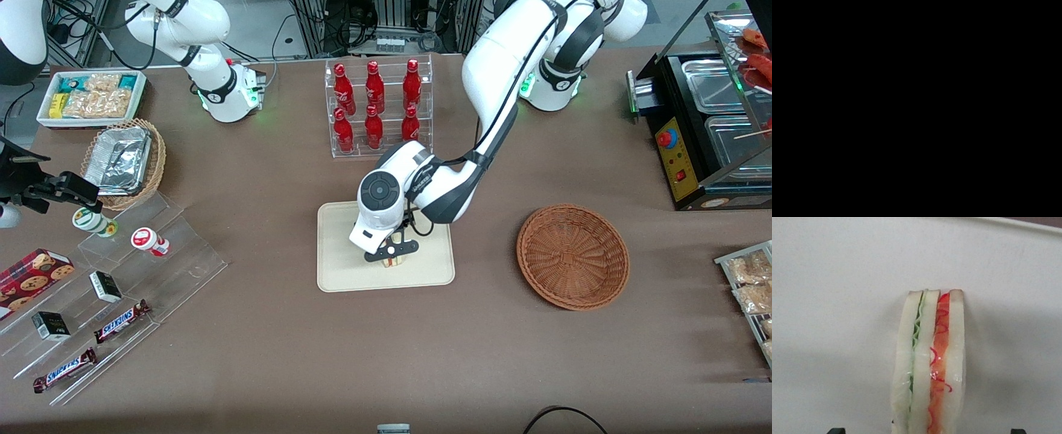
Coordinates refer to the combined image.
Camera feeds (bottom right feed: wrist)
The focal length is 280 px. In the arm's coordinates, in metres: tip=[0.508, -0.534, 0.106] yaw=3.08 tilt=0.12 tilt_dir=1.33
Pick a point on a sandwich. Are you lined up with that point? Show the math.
Sandwich: pixel (928, 391)
Where the gripper would land: (932, 418)
Gap right in the picture ≈ -0.004 m
Gap up in the picture ≈ 0.015 m
Picture right, in the arm's axes = (cos(yaw), sin(yaw)) = (cos(3.08), sin(3.08)) = (-0.998, 0.062)
Picture up, in the arm's axes = (-sin(yaw), cos(yaw)) = (-0.062, -0.998)
Move = gap right * picture right + gap up * picture up = -0.004 * (-0.998, 0.062) + 0.015 * (-0.062, -0.998) = (0.003, -0.015) m
Goal = tip + move = (0.508, -0.534) + (0.003, -0.015) = (0.511, -0.549) m
Length of the move = sqrt(0.003^2 + (-0.015)^2) = 0.015 m
Lined up (within 0.02 m)? 0.015 < 0.02, so yes
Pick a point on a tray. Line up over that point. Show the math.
Tray: pixel (813, 275)
Where the gripper would land: (932, 418)
Gap right in the picture ≈ -0.107 m
Gap up in the picture ≈ 0.087 m
Picture right, in the arm's axes = (cos(yaw), sin(yaw)) = (cos(3.08), sin(3.08)) = (-0.998, 0.062)
Picture up, in the arm's axes = (-sin(yaw), cos(yaw)) = (-0.062, -0.998)
Move = gap right * picture right + gap up * picture up = -0.107 * (-0.998, 0.062) + 0.087 * (-0.062, -0.998) = (0.101, -0.093) m
Goal = tip + move = (0.508, -0.534) + (0.101, -0.093) = (0.609, -0.627) m
Length of the move = sqrt(0.101^2 + (-0.093)^2) = 0.137 m
Lined up before moving (within 0.02 m)? 0.137 >= 0.02, so no
